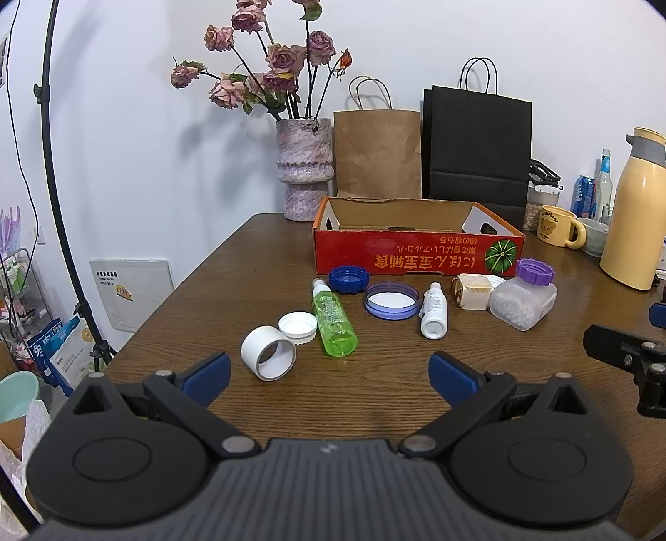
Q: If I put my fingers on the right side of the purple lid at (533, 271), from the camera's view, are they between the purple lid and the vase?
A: no
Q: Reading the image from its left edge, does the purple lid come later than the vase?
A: yes
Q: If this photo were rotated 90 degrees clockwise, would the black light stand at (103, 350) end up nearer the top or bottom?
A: top
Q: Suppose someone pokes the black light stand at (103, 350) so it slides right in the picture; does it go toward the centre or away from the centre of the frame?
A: toward the centre
